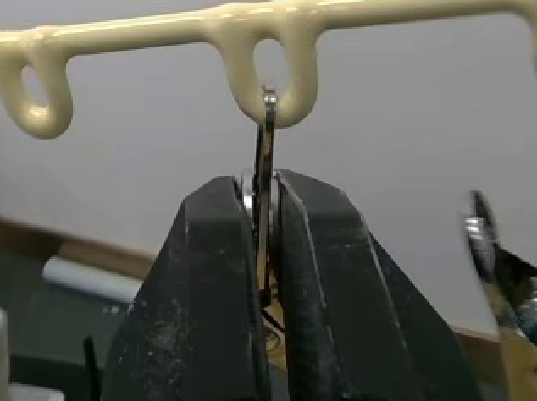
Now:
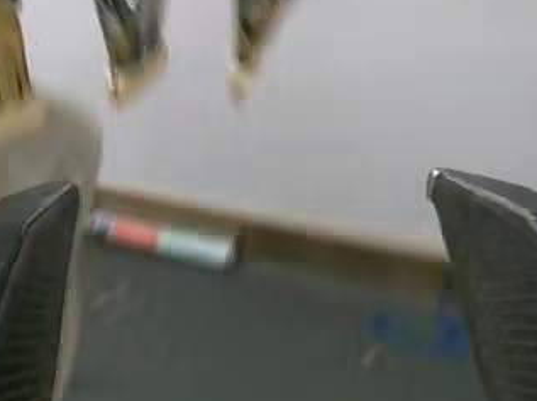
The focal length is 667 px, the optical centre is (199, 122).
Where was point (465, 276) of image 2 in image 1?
on the gripper
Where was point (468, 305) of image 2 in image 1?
on the gripper
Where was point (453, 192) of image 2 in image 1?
on the gripper
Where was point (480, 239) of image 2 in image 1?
on the gripper
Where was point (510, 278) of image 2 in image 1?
on the gripper
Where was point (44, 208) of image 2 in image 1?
on the gripper
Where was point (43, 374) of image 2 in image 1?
on the gripper
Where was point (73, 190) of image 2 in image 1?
on the gripper
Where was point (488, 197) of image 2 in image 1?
on the gripper
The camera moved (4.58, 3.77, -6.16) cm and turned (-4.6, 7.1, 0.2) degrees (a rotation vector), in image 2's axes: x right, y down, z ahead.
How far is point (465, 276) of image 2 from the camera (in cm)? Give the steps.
In image 1: it moves with the camera, so can't triangulate
Estimated depth ≈ 9.6 cm
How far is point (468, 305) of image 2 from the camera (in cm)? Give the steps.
In image 1: it moves with the camera, so can't triangulate
Estimated depth ≈ 9.5 cm
